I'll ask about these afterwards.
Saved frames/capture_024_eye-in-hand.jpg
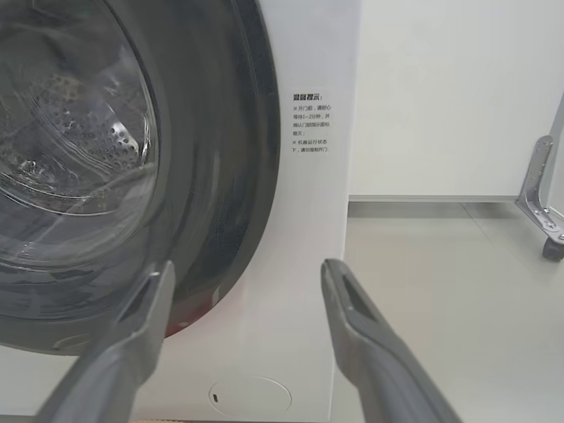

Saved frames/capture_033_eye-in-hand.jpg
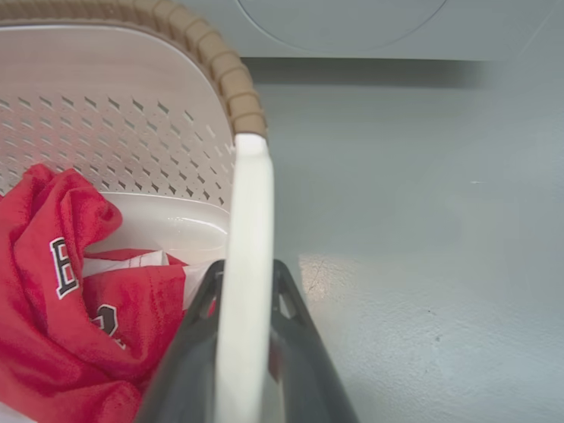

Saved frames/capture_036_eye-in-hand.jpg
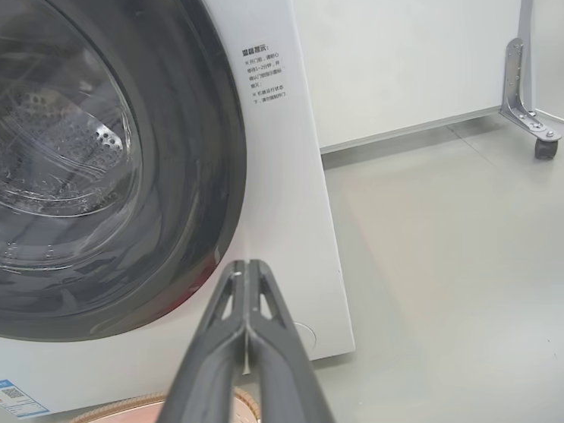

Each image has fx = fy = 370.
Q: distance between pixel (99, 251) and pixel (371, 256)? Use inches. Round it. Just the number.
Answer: 21
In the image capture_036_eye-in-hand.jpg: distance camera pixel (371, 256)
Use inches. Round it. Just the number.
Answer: 30
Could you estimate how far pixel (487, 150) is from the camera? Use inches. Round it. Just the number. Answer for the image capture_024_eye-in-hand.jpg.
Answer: 36
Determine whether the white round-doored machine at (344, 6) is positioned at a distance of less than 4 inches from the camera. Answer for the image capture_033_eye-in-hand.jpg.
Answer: No
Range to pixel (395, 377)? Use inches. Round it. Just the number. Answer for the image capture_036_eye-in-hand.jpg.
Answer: 21
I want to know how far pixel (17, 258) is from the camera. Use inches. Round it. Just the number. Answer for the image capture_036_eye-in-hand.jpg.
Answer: 16
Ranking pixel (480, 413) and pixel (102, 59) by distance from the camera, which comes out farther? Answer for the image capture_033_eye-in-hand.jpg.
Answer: pixel (480, 413)
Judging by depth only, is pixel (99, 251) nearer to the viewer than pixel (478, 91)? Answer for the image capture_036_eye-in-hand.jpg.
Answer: Yes
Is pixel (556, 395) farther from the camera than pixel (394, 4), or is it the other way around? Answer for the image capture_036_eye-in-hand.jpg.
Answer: pixel (394, 4)
